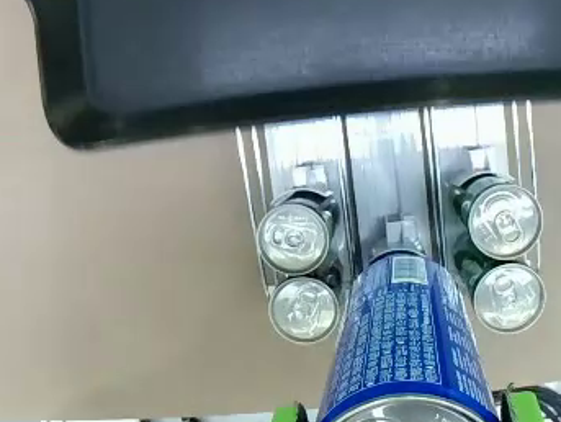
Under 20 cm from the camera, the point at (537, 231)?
No.
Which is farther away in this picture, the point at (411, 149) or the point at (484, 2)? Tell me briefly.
Farther: the point at (411, 149)
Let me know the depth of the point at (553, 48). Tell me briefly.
Roughly 32.8 cm from the viewpoint.
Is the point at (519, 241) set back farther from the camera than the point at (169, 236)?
No.
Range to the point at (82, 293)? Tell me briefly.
The camera is 59.5 cm from the point at (82, 293).
